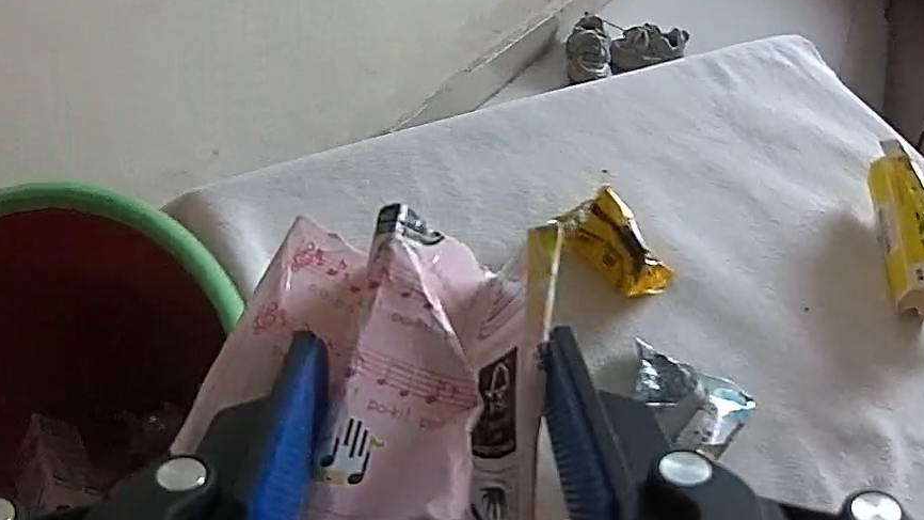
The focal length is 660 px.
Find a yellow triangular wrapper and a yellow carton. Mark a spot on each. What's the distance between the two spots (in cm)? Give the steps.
Yellow triangular wrapper: at (617, 245), depth ~ 32.0 cm
Yellow carton: at (910, 232), depth ~ 33.8 cm
Offset in the image plane ~ 21.2 cm
Depth offset = 33.8 - 32.0 = 1.8 cm
Distance = sqrt(offset in the image plane**2 + depth offset**2) = sqrt(21.2**2 + 1.8**2) = 21.3 cm
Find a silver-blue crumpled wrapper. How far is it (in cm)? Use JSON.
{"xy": [687, 397], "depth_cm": 25.0}
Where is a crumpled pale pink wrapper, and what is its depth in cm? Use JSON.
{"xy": [387, 366], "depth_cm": 11.1}
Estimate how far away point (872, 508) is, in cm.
6.3
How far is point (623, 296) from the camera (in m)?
0.330
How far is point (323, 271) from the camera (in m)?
0.130
